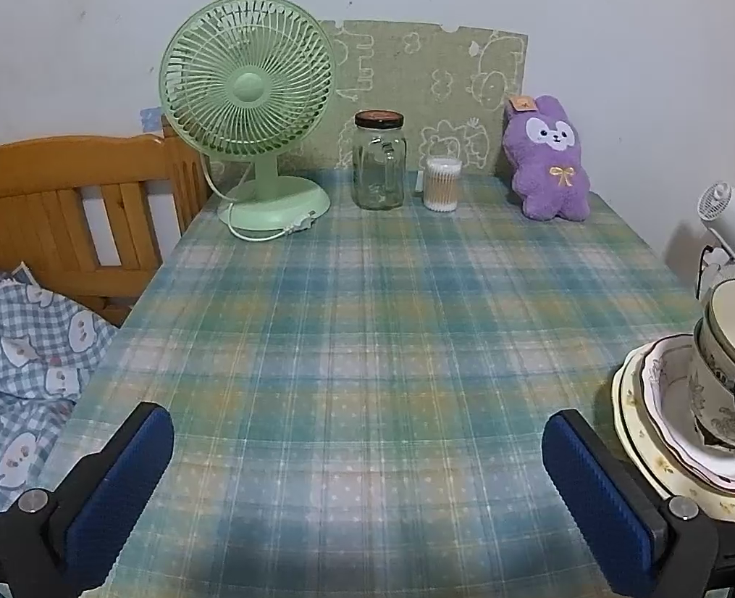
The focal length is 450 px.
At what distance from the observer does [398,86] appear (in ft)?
2.239

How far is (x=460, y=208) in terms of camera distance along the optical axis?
0.674 metres

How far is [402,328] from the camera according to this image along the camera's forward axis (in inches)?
17.31

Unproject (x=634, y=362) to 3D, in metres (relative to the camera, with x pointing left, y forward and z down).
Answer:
(-0.231, 0.333, 0.057)

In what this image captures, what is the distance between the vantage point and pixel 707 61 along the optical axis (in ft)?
2.009

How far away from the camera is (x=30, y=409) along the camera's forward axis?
52.1 centimetres

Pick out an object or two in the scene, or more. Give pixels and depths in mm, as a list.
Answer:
- wooden bed headboard [54,208]: 750 mm

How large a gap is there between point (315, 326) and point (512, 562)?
0.285 metres

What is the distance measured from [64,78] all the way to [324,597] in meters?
0.897

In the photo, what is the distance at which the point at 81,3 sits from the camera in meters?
0.543

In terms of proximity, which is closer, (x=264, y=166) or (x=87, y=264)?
(x=264, y=166)

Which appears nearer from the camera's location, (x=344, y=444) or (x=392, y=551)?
(x=392, y=551)

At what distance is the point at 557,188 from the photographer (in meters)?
0.627

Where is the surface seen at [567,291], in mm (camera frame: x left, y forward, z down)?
(-239, 495, -7)

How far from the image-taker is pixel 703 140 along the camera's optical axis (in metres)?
0.712

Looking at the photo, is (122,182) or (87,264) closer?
(122,182)

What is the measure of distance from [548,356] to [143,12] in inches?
31.35

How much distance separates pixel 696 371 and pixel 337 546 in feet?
0.917
